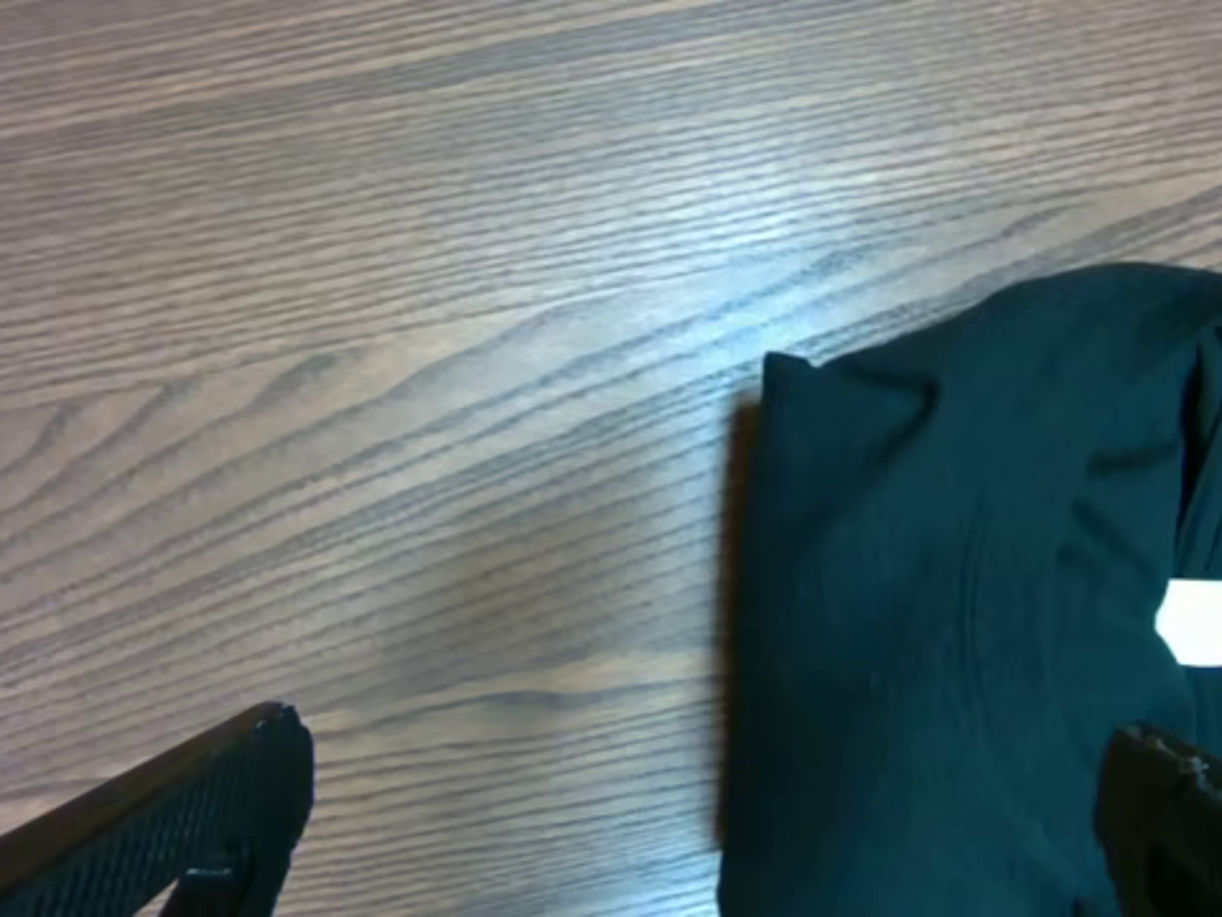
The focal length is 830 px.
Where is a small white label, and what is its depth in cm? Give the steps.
Position in the image: (1202, 607)
Edges: (1202, 582), (1202, 666)
Apparent size = 666 - 582 = 84 px
Real size ≈ 2.6 cm
Depth = focal length · real size / apparent size = 830 · 2.6 / 84 = 25.7 cm
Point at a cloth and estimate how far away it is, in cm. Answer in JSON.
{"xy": [1017, 462], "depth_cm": 21.7}
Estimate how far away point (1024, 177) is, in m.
0.295
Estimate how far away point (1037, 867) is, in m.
0.220
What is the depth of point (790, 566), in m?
0.230
